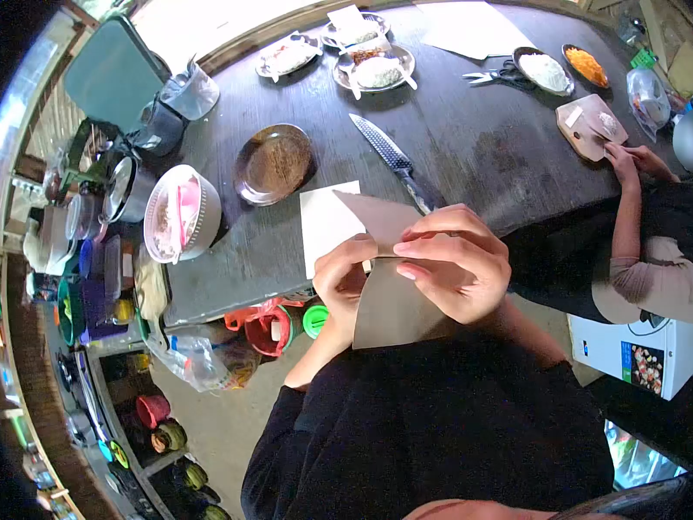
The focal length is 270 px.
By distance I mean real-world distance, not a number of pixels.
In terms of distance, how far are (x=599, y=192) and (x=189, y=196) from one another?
938 mm

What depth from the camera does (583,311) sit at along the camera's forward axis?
1.869 ft

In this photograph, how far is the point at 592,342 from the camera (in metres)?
0.883

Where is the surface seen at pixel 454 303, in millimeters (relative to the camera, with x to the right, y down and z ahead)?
(87, 35, 201)

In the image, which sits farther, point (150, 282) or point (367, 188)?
point (150, 282)

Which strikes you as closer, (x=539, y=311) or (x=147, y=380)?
(x=539, y=311)

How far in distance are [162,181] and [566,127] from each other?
950 millimetres

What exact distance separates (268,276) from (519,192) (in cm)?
53.2

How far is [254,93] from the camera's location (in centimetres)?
59.4

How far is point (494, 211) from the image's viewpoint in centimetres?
43.5

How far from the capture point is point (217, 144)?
597 millimetres

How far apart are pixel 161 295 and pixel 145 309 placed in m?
0.099

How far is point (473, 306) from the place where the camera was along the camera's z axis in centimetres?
19.6

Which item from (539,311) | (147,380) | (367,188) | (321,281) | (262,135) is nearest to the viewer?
(321,281)

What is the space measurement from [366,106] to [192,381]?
4.062 feet

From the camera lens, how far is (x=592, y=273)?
511mm

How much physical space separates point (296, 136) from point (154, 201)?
37.2 centimetres

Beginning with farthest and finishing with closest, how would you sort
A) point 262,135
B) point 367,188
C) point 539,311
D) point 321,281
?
1. point 539,311
2. point 262,135
3. point 367,188
4. point 321,281

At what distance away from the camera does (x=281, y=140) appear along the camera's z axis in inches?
21.10

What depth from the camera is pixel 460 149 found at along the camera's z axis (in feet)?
1.500

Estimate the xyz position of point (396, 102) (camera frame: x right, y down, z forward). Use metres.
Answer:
(0.100, -0.347, 0.502)

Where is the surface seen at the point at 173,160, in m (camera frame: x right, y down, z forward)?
(-0.515, -0.294, 0.619)
